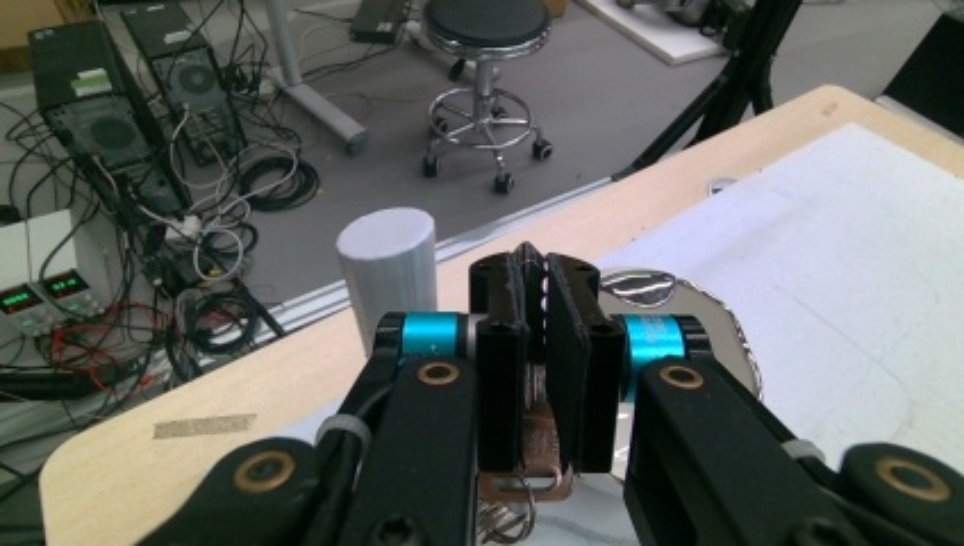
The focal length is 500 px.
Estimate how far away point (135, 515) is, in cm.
31.2
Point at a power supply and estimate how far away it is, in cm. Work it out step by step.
Pixel: (171, 44)
Edges: (162, 93), (217, 66)
Size in the image = sqrt((217 - 162)^2 + (93 - 66)^2) = 61 px
Real size: about 15.5 cm
Distance = focal length * real size / size in the image = 500 * 15.5 / 61 = 127.0 cm
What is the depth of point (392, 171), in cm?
149.9
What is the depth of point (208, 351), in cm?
106.2
